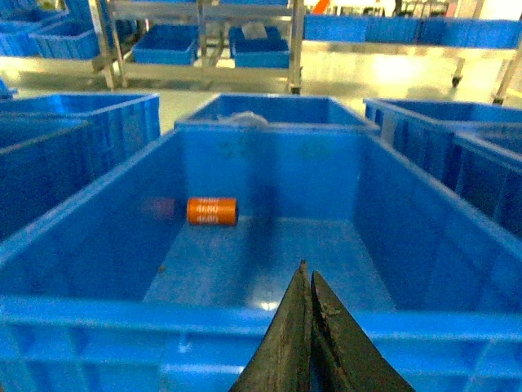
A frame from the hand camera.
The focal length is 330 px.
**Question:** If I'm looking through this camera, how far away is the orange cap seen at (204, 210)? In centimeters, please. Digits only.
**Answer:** 53.7

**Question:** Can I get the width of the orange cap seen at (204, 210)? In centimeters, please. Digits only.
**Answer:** 4.3

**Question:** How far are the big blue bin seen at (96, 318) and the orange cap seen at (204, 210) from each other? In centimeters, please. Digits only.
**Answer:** 39.9

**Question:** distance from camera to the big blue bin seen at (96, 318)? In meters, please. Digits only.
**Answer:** 0.141

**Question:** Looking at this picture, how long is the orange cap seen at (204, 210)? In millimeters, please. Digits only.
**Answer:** 81

